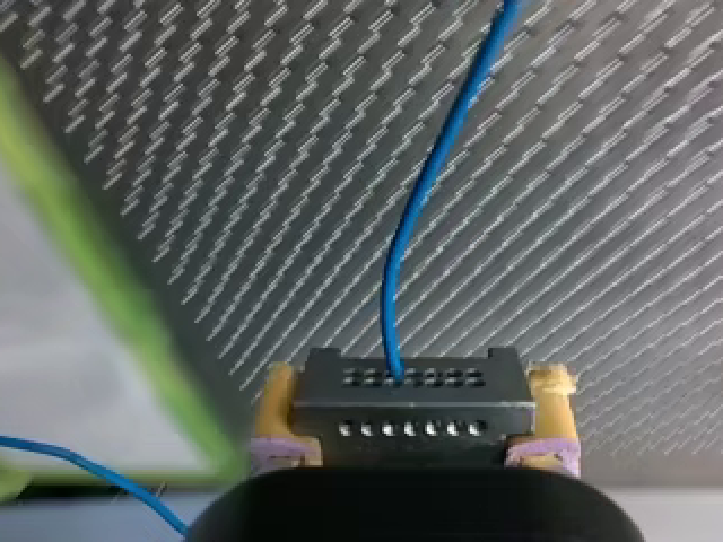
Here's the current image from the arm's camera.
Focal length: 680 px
delta depth point (717, 491) vs point (120, 62)? Reply in plain English.
Roughly 17.0 cm.
delta depth point (100, 245) vs point (220, 123)? Reply in plain English.
Roughly 8.1 cm.
point (240, 409) vs point (170, 116), which is further away
Reply in plain English.
point (240, 409)
Depth to point (136, 127), please. Reply in plain English.
37.6 cm from the camera.
From point (120, 62), how far is point (220, 123)? Reply in plain English.
approx 5.4 cm
